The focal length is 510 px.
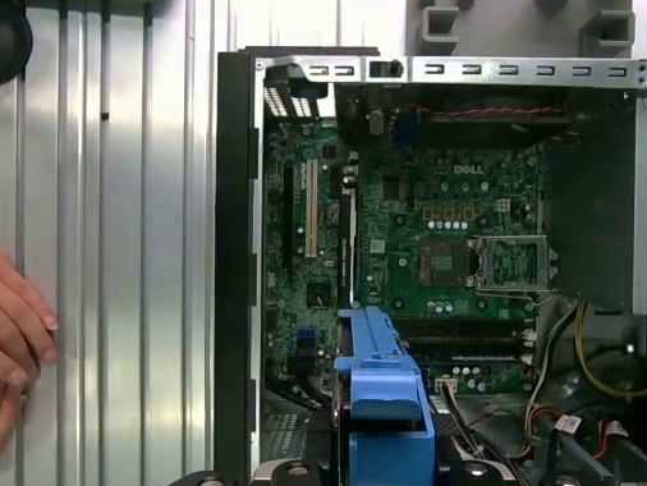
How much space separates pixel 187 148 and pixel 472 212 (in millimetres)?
270

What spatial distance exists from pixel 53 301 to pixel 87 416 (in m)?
0.114

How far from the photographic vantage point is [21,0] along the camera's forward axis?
0.487m

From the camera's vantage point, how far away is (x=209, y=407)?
1.583 feet

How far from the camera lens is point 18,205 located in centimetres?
49.3

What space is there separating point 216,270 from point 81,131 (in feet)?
0.916

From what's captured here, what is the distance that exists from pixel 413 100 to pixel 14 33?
1.285ft

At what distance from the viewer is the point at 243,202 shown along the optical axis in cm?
30.2

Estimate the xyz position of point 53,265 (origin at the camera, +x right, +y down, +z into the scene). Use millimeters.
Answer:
(-256, 21, 490)

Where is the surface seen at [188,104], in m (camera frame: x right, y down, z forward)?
(-0.127, -0.131, 0.483)

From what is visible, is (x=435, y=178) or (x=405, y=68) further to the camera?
(x=435, y=178)

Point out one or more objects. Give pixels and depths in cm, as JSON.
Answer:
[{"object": "motherboard", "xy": [439, 235], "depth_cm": 45.3}]

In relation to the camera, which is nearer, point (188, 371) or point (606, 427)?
point (606, 427)

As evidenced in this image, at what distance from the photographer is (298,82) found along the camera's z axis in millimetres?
313

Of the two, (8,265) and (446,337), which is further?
(8,265)

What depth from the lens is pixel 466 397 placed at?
1.492ft

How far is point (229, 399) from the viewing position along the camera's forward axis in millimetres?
304

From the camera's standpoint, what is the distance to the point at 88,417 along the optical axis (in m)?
0.488
